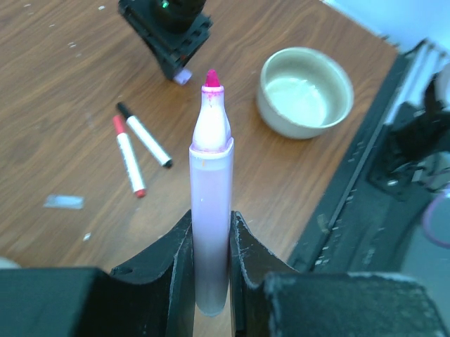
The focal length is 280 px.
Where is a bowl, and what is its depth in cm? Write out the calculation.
Pixel: (305, 90)
Opposite edges: (257, 93), (353, 93)
Size in pixels = 353 - 257 = 96 px
Real size ~ 14.7 cm
Depth = focal length * real size / size in pixels = 280 * 14.7 / 96 = 42.9 cm
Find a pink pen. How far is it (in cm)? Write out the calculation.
Pixel: (211, 150)
Opposite edges: (191, 192), (231, 193)
Size in pixels = sqrt((231 - 191)**2 + (193 - 192)**2) = 40 px
Real size ~ 1.4 cm
Depth = focal length * real size / size in pixels = 280 * 1.4 / 40 = 9.8 cm
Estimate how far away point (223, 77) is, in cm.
45.9
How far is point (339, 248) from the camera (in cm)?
39.0
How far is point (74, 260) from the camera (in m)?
0.322
